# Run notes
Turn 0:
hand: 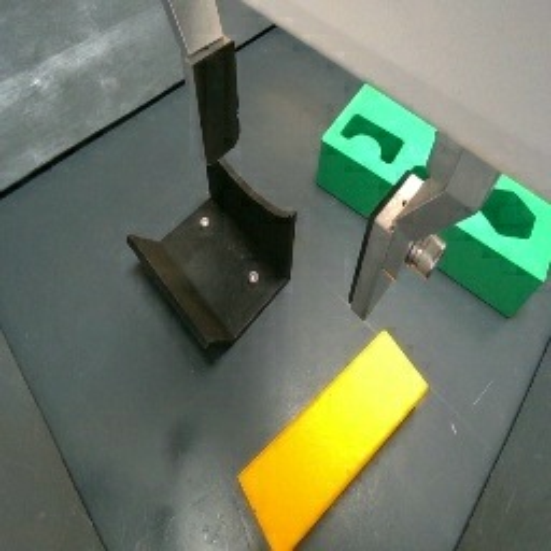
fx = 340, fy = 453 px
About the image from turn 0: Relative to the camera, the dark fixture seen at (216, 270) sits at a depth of 34 centimeters.
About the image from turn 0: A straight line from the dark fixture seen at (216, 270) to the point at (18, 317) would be 19 centimeters long.
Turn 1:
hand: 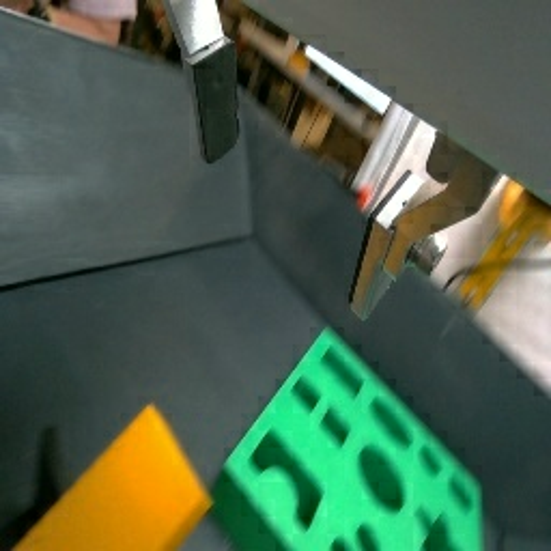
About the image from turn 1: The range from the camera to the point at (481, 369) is 46 centimeters.
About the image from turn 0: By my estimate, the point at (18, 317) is 32 centimeters from the camera.
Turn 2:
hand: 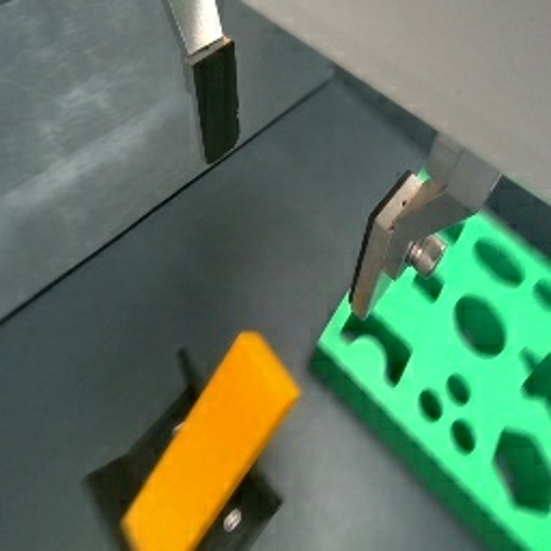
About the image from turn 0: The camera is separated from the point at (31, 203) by 39 centimeters.
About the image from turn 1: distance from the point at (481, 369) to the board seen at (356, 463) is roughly 24 centimeters
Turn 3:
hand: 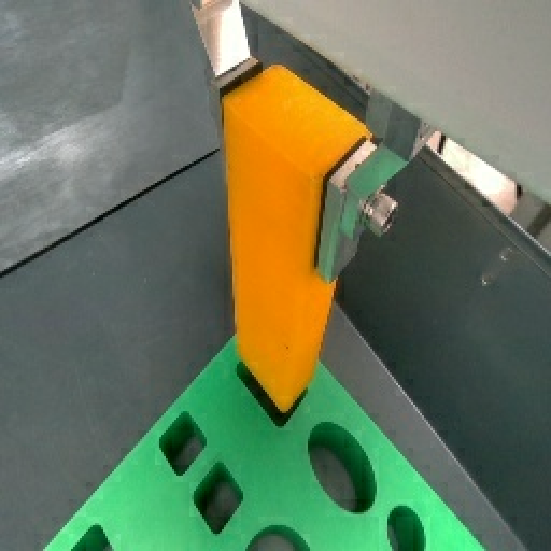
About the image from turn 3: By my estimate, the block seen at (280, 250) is 14 centimeters from the camera.
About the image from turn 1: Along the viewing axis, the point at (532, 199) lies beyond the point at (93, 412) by 15 centimeters.
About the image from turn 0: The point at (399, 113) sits 39 centimeters from the camera.
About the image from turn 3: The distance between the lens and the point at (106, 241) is 38 centimeters.
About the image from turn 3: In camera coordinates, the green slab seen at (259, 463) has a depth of 24 centimeters.
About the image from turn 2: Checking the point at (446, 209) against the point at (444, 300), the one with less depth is the point at (446, 209).
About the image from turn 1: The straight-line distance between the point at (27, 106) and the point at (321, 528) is 42 centimeters.
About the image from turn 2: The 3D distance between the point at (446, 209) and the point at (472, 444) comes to 27 centimeters.
